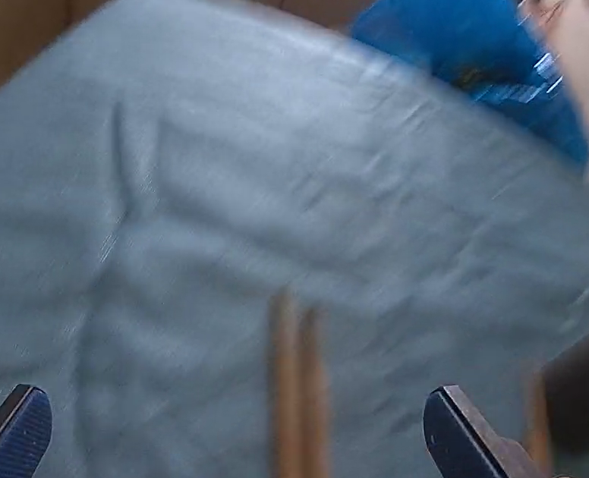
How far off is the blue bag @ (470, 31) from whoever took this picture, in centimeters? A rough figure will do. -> 69 cm
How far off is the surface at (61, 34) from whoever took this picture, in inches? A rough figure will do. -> 56 in
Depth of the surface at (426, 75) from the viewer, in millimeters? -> 723 mm
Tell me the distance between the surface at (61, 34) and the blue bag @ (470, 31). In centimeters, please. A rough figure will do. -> 139 cm
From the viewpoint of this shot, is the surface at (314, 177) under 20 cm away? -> No
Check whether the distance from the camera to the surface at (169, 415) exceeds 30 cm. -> No
